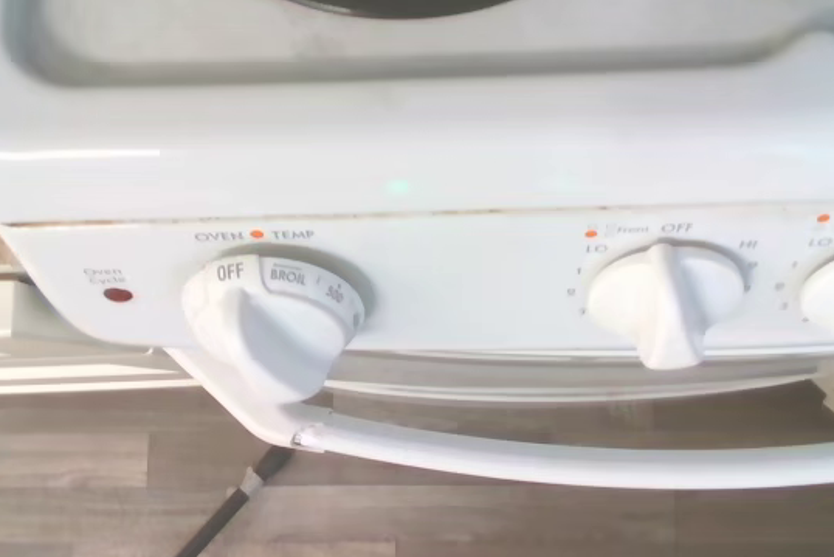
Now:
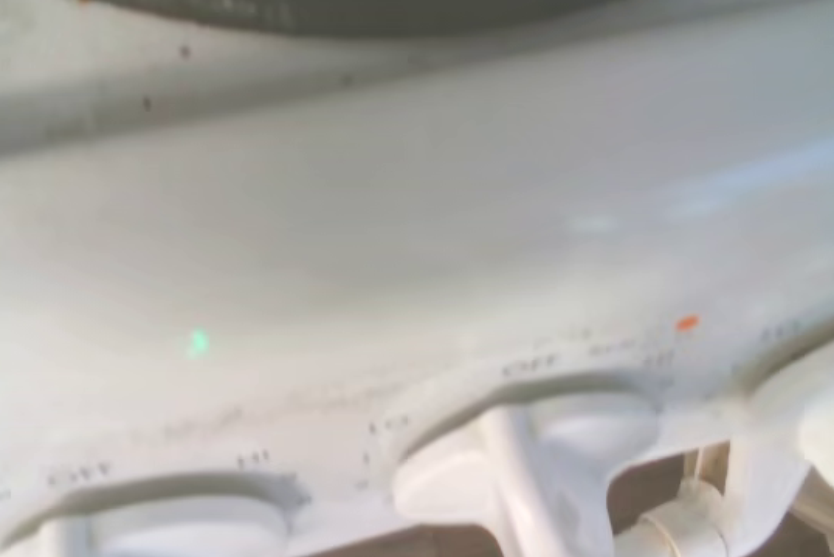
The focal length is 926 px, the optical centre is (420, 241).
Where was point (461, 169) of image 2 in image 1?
out of view
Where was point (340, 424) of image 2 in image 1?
out of view
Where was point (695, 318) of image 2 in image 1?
out of view
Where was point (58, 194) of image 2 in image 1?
out of view
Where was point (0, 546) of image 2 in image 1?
out of view
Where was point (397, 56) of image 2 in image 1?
out of view
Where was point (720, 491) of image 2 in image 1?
out of view
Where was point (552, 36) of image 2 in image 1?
out of view
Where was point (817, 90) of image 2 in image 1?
out of view
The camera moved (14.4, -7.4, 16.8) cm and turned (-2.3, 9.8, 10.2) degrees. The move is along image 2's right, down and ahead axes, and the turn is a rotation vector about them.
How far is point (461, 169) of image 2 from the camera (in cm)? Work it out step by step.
Match in image 1: out of view, so can't triangulate
Depth ~ 11.4 cm
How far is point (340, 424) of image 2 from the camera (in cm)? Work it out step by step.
Match in image 1: out of view, so can't triangulate
Depth ~ 14.5 cm
